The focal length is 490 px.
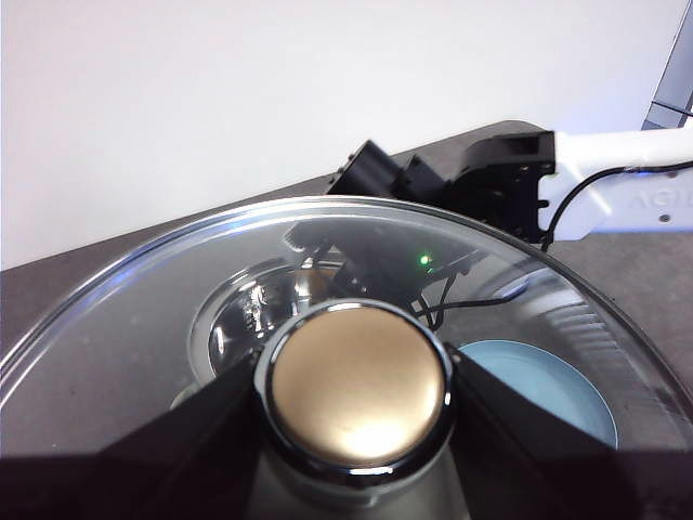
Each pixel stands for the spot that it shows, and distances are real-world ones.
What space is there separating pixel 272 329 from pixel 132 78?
0.67 m

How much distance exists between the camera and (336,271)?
200 millimetres

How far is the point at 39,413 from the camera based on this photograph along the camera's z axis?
6.03 inches

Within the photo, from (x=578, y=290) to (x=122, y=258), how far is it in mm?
166

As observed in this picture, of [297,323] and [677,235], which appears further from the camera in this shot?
[677,235]

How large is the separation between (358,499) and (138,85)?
2.533 feet

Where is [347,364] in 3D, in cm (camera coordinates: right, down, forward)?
(-0.2, 2.2, 10.2)

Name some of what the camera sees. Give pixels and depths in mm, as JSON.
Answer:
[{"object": "white lettered link", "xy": [623, 190], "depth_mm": 350}]

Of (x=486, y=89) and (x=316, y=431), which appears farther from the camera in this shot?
(x=486, y=89)

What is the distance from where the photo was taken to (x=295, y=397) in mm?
97

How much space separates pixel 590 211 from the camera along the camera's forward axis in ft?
1.19

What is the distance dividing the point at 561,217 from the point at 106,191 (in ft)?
2.27

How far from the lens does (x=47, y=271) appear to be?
2.530 feet

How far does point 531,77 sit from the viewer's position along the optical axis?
1165 millimetres

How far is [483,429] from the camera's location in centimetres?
9.5

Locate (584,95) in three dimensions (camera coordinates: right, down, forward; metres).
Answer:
(0.615, -0.441, 1.324)

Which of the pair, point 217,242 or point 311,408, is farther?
point 217,242

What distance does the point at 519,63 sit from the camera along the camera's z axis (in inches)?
44.04
